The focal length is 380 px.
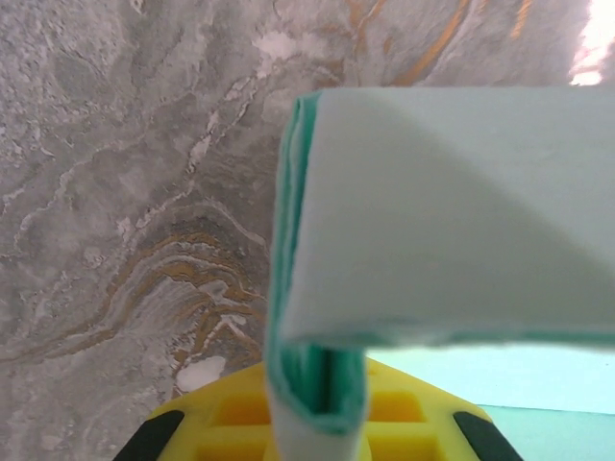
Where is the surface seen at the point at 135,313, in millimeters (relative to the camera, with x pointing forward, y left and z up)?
(119, 56, -26)

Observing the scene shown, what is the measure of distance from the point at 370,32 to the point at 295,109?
0.024m

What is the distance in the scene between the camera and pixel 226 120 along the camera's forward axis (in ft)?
0.308

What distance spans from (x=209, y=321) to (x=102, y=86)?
0.071 meters

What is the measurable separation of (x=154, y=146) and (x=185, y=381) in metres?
0.078

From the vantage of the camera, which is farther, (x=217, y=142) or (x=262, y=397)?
(x=217, y=142)

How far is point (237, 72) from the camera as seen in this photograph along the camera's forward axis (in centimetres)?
9.0

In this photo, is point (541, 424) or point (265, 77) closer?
point (265, 77)

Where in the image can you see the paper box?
[452, 210]

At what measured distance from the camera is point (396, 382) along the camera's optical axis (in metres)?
0.072

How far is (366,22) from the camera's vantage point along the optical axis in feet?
0.272

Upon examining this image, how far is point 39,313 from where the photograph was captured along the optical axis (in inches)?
4.85

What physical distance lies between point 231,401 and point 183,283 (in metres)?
0.052

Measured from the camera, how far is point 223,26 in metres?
0.086

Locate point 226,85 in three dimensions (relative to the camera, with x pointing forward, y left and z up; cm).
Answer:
(9.1, 2.1, 3.5)

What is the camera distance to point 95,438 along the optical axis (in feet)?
0.467

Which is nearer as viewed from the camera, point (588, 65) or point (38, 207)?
point (588, 65)

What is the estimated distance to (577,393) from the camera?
113mm
